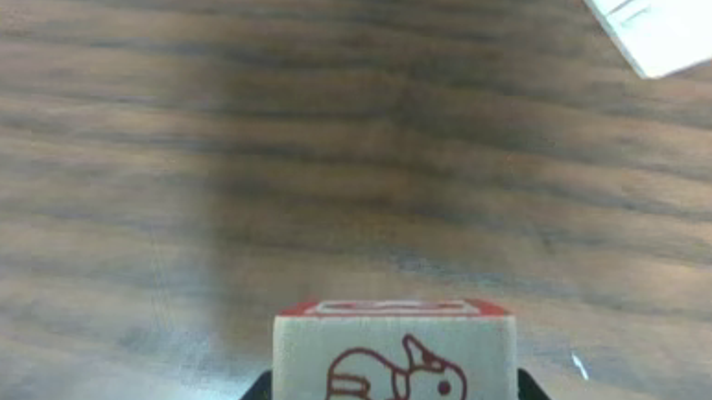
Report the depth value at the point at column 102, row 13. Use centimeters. 14.0
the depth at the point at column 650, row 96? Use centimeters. 14.1
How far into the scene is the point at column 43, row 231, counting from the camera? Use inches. 5.6
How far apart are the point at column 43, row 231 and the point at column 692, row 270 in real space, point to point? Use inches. 6.1
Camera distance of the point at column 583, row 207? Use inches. 5.6
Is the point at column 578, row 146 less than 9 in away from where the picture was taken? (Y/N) Y
